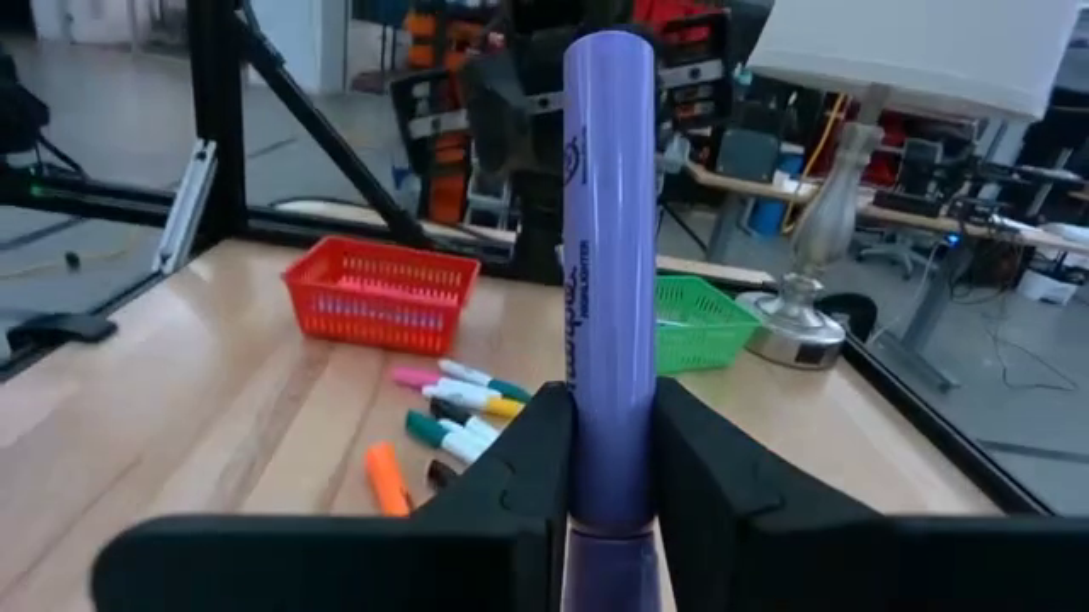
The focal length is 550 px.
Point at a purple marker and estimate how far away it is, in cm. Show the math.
Position in the image: (610, 56)
Endpoints: (567, 321), (654, 321)
Span in the image = 654 − 567 = 87 px
Physical span ≈ 1.5 cm
Depth = focal length × physical span / span in the image = 550 × 1.5 / 87 = 9.5 cm
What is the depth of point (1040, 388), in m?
2.786
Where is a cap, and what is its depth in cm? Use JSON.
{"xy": [421, 425], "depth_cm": 37.8}
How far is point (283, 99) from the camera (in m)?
0.567
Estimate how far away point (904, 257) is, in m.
4.166
